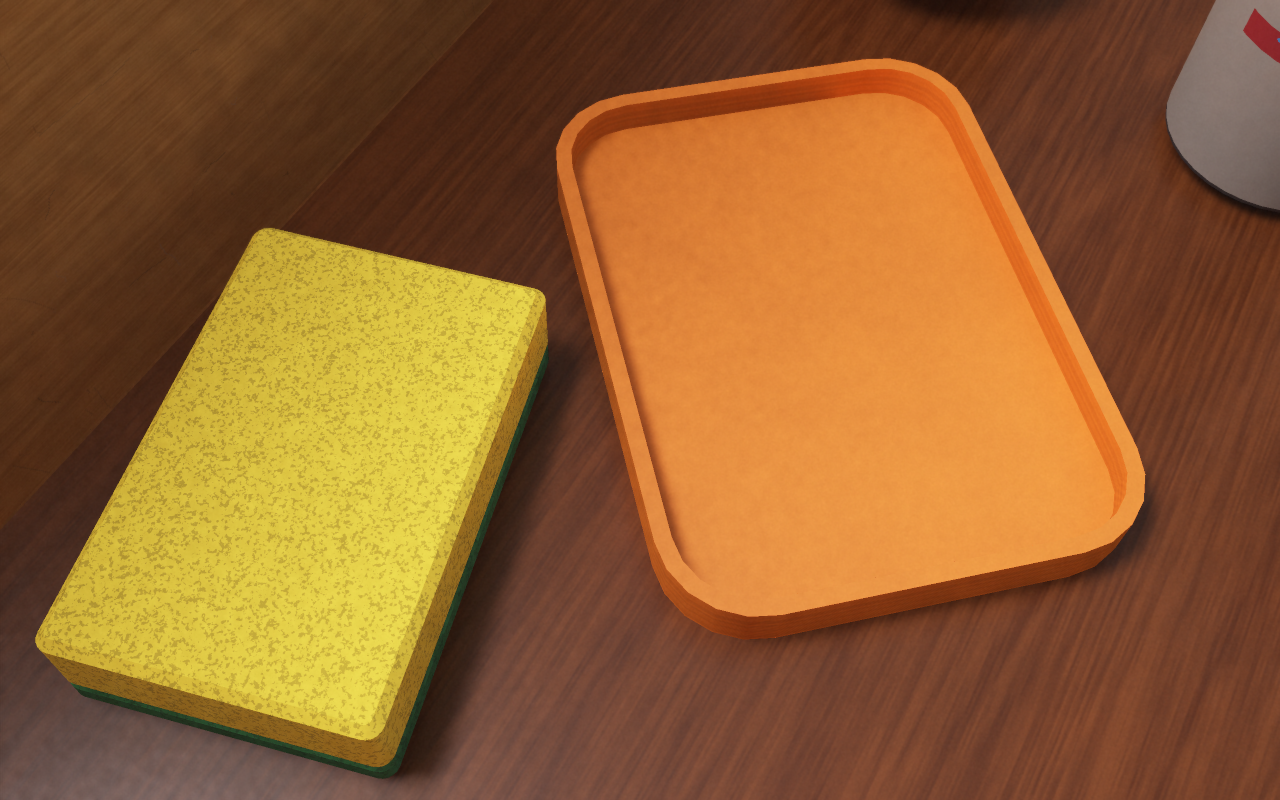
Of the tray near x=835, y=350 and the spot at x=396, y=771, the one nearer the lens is the spot at x=396, y=771.
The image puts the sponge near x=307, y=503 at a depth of two hundred fifty-four millimetres.
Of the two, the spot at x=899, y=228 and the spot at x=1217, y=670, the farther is the spot at x=899, y=228.
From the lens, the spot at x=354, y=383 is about two hundred sixty-nine millimetres away.
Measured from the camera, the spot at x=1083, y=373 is two hundred ninety-two millimetres away.
